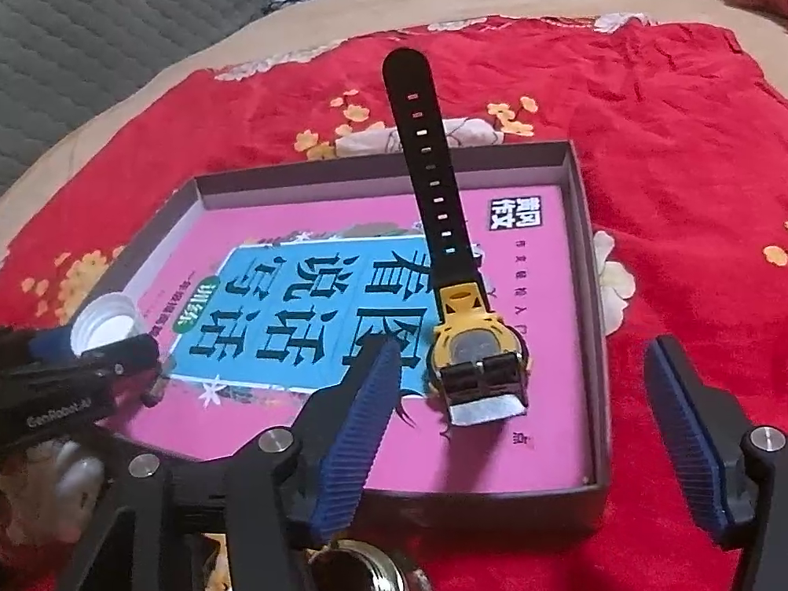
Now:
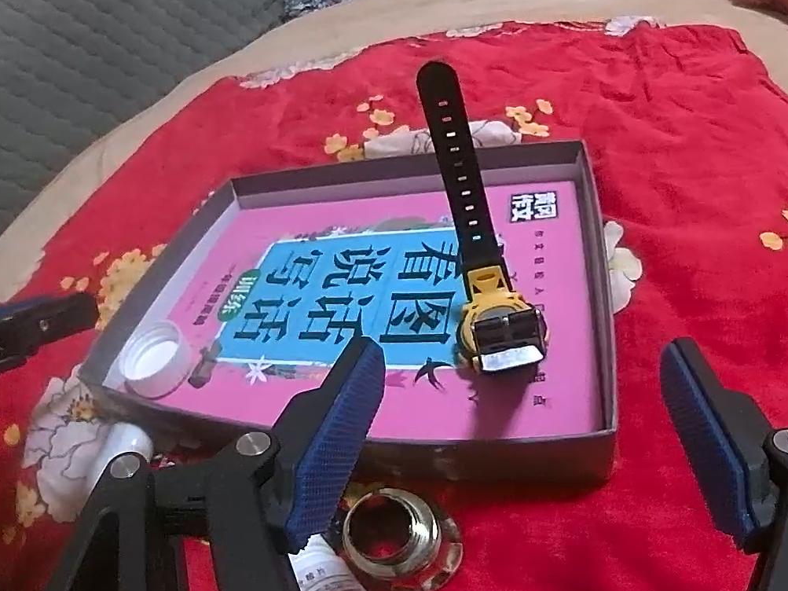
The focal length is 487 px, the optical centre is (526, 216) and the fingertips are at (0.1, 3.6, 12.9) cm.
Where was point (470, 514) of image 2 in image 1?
[442, 566]
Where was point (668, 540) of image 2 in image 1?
out of view
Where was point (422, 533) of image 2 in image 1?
[387, 589]
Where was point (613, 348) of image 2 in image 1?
[604, 378]
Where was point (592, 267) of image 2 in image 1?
[580, 283]
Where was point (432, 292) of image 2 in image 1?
[402, 309]
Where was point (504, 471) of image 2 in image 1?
[481, 518]
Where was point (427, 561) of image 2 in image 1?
out of view
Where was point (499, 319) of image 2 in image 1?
[471, 352]
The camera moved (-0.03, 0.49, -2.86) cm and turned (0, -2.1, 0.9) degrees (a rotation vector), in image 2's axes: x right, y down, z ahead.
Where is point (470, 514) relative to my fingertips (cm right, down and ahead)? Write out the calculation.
Match in image 1: (442, 566)
Lens distortion: too large to triangulate
Depth by eye ≈ 16.7 cm
Right of the camera ≈ -2.2 cm
Down from the camera ≈ 11.9 cm
From the fingertips = (right, down, depth) - fingertips = (-2.2, 11.9, 16.7) - (0.1, 3.6, 12.9) = (-2.3, 8.3, 3.8) cm
Between the fingers? no
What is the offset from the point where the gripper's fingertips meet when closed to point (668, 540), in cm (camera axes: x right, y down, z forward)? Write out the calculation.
Match in image 1: out of view, so can't triangulate
Depth by eye ≈ 14.6 cm
Right of the camera ≈ 5.3 cm
Down from the camera ≈ 12.0 cm
From the fingertips = (right, down, depth) - fingertips = (5.3, 12.0, 14.6) - (0.1, 3.6, 12.9) = (5.2, 8.4, 1.7) cm
Between the fingers? no
